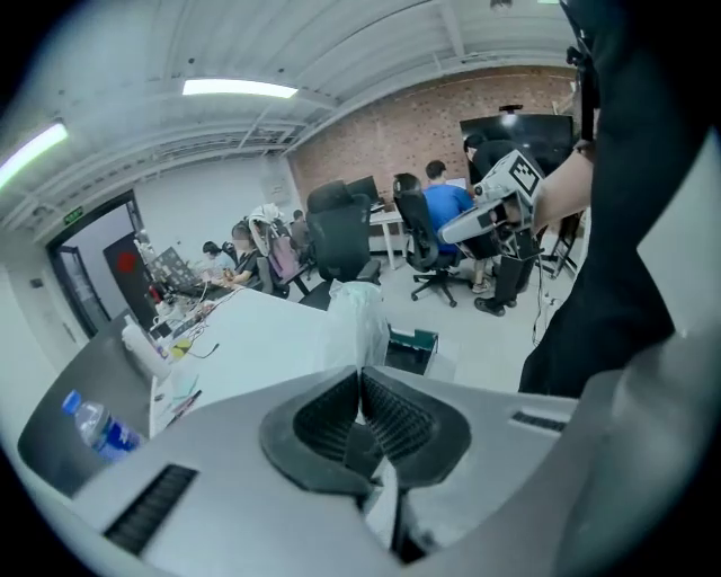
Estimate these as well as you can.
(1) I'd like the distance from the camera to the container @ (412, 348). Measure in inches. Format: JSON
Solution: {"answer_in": 11.6}
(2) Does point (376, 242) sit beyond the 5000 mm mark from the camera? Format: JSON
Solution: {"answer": false}
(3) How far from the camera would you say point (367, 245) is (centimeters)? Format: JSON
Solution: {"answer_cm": 110.8}
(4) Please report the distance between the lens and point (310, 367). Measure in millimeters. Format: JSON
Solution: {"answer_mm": 317}
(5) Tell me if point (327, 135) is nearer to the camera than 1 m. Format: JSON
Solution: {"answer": false}
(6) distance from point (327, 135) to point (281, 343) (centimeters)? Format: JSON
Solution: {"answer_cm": 361.6}
